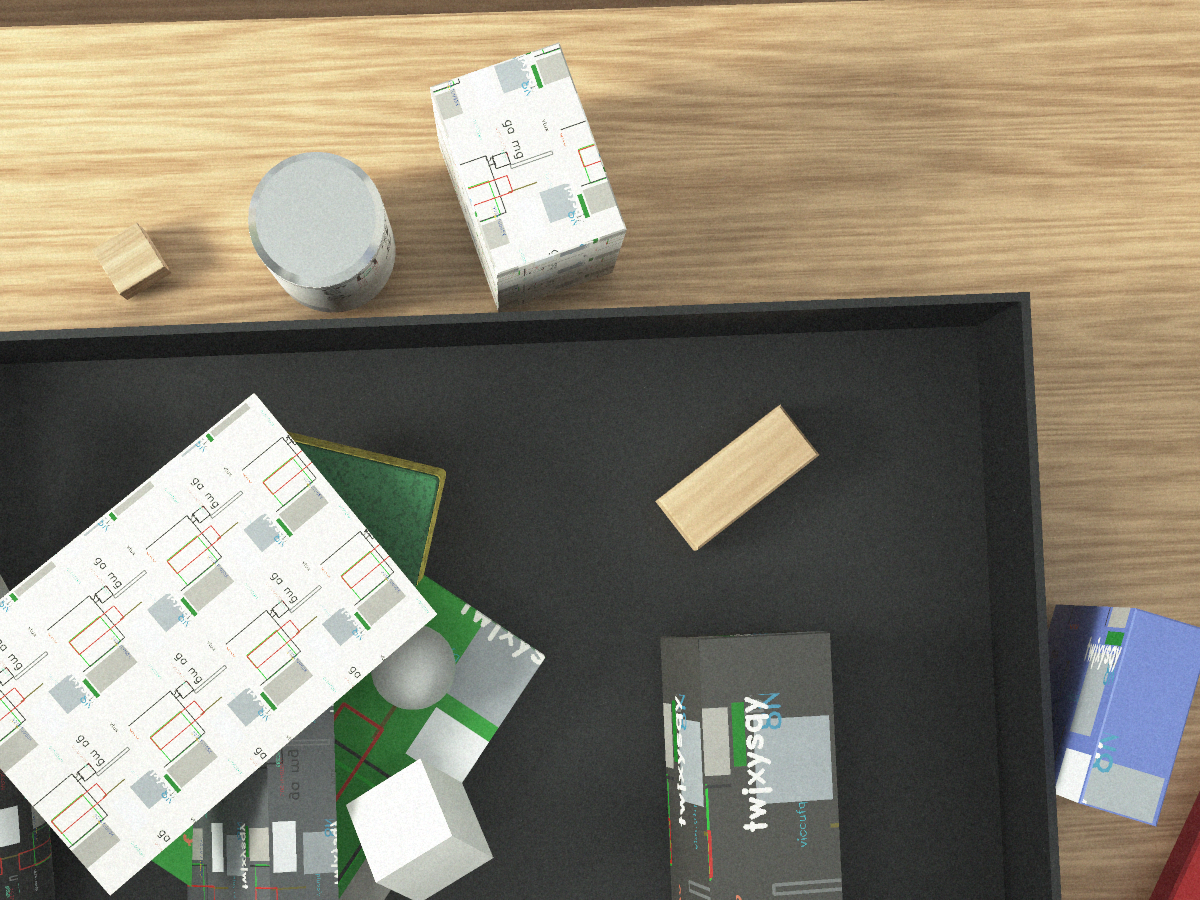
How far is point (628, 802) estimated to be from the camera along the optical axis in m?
1.29

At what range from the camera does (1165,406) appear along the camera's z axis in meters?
1.32

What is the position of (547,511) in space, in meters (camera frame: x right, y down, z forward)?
(-0.028, 0.033, 1.300)

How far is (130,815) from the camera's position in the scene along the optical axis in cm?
116.2

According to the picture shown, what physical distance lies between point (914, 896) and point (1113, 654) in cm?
21.1

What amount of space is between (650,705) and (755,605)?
7.7 centimetres

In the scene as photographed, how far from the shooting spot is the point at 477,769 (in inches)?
50.84

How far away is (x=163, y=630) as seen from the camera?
3.840ft

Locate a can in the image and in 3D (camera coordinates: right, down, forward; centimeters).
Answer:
(322, 231), at (-13.4, -10.5, 118.4)

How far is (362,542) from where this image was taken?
1.20 m

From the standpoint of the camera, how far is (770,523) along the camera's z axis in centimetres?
130.4

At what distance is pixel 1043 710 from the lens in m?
1.19

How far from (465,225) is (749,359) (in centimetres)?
16.8

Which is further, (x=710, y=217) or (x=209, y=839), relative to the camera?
(x=710, y=217)

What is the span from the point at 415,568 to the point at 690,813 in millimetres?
186

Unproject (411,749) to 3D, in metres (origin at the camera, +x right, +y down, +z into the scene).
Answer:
(-0.097, 0.153, 1.256)

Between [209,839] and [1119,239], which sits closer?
[209,839]
